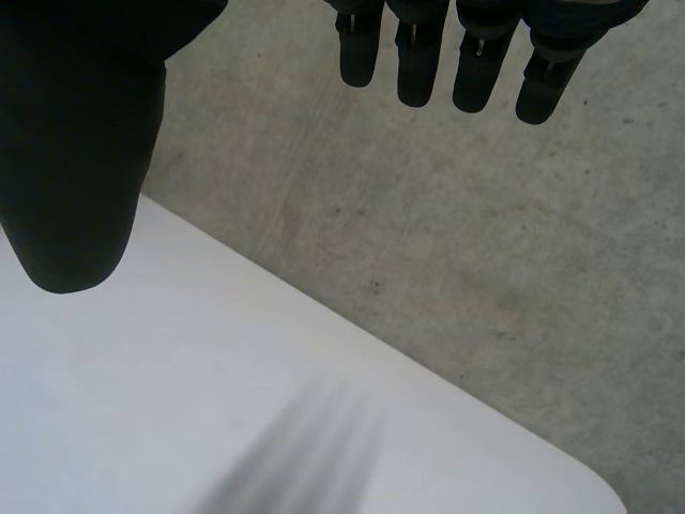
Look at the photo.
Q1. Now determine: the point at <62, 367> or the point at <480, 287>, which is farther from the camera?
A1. The point at <480, 287>.

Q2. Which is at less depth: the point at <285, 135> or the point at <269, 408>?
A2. The point at <269, 408>.

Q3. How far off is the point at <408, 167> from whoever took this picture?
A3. 646 mm.

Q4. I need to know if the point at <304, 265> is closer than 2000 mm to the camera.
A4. Yep.

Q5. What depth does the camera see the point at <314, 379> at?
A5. 492 mm.

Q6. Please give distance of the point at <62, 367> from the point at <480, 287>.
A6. 531 mm.

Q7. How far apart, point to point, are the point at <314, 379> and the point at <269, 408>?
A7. 93 mm.

